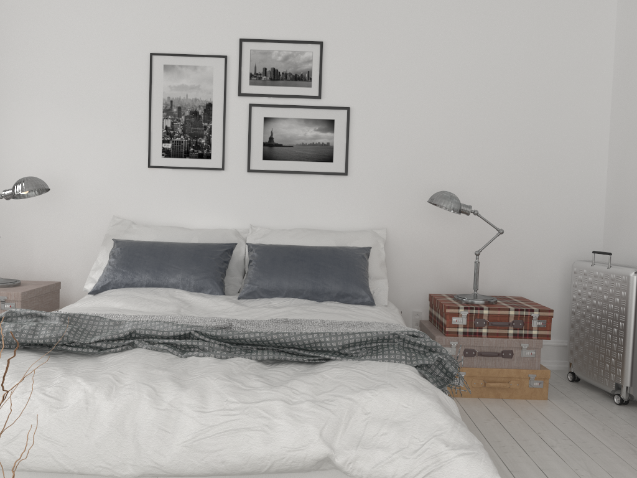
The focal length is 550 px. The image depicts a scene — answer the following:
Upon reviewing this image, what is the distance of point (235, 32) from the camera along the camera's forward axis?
3919mm

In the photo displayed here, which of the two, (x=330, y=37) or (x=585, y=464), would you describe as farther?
(x=330, y=37)

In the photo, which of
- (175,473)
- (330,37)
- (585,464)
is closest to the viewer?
(175,473)

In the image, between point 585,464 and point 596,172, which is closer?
point 585,464

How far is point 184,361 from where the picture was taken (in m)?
2.05

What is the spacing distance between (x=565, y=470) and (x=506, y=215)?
200 cm

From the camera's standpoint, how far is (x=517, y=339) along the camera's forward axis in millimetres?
3313

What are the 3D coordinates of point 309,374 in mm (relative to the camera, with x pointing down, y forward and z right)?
(472, 1917, -31)

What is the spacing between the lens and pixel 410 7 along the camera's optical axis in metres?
3.92

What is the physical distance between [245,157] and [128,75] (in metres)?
1.01

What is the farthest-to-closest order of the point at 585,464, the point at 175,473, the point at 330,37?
the point at 330,37 > the point at 585,464 > the point at 175,473

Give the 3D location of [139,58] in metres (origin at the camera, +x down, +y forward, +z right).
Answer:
(-1.28, 3.92, -1.28)

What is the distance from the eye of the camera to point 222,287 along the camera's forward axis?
10.9ft

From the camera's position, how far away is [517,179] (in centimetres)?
398

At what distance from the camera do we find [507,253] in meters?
4.01

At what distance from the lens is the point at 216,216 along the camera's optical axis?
3985mm

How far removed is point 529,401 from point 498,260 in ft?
3.56

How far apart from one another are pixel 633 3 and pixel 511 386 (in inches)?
106

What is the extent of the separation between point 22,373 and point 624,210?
366cm

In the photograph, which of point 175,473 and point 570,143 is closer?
point 175,473

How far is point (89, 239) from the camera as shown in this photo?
399cm

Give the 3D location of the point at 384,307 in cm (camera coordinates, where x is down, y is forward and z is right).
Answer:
(42, 340, 40)

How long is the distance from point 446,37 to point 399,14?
1.22ft
